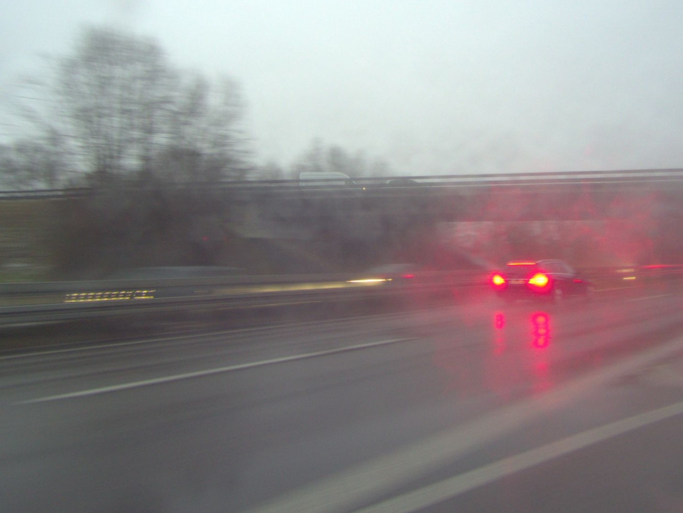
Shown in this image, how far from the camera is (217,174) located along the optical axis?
103 ft

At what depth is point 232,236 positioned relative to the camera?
37031 mm

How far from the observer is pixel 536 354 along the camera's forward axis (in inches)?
292

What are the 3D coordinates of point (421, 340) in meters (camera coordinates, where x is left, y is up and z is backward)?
(-1.39, -1.41, -8.62)

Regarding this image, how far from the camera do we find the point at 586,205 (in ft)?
125

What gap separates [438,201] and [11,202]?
113 ft

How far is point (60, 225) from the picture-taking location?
32.3 metres

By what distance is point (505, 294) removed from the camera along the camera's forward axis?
50.2ft

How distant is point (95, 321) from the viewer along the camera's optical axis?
1002 cm

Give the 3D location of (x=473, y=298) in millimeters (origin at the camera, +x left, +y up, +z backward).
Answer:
(-4275, -1324, -16060)

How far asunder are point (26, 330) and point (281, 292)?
5.86 meters

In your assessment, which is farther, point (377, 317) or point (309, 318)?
point (309, 318)

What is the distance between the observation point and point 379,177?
127ft

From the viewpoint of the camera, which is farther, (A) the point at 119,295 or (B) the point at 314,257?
(B) the point at 314,257

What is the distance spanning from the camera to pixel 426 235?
5735 centimetres

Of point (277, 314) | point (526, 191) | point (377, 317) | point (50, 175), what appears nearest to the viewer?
point (377, 317)

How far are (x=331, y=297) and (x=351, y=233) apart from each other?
33.7 meters

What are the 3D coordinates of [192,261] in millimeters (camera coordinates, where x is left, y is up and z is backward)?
(9910, -324, -31732)

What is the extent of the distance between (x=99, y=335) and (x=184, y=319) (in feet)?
7.20

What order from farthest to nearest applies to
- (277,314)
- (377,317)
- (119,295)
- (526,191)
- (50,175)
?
1. (526,191)
2. (50,175)
3. (277,314)
4. (377,317)
5. (119,295)

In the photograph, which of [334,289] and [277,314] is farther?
[334,289]

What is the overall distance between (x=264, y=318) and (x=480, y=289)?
733cm

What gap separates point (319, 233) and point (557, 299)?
30.0 m
